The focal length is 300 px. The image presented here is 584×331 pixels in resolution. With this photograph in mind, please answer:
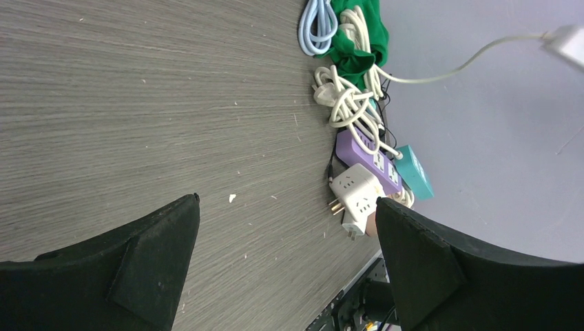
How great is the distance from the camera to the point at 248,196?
1.045 ft

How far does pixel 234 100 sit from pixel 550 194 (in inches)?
25.46

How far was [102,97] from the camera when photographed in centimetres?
21.1

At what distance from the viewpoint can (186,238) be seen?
13.2 centimetres

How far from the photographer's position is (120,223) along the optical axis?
0.698ft

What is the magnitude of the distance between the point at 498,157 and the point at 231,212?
23.55 inches

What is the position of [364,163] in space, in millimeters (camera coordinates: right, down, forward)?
(115, -7, 470)

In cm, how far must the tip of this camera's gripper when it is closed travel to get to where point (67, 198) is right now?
14.6

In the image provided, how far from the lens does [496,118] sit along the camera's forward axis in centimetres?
61.3

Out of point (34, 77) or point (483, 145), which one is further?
point (483, 145)

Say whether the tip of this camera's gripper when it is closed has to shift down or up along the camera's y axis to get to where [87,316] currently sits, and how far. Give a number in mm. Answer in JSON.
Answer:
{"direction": "down", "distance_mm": 17}

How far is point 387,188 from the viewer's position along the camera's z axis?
52.5 cm

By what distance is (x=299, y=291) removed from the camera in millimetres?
374

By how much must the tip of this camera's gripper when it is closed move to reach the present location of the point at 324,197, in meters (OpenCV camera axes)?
(0.050, 0.027, 0.293)

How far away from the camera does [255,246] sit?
1.048ft

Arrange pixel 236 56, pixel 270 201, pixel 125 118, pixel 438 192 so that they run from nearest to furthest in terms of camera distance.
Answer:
pixel 125 118
pixel 236 56
pixel 270 201
pixel 438 192

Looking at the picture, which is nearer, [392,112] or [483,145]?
[483,145]

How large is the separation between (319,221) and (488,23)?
1.769 ft

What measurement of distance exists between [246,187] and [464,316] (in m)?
0.260

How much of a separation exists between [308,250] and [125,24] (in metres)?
0.317

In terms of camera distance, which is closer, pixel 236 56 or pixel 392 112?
pixel 236 56

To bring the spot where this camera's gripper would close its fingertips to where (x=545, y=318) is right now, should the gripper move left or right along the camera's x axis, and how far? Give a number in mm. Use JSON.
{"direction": "right", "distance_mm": 49}

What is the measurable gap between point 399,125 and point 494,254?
695 mm

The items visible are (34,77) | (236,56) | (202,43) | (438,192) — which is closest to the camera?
(34,77)

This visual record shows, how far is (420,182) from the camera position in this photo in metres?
0.567

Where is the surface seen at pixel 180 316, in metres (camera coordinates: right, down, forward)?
(-0.092, 0.123, 0.243)

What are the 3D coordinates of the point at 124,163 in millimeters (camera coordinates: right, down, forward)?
(-123, -3, 219)
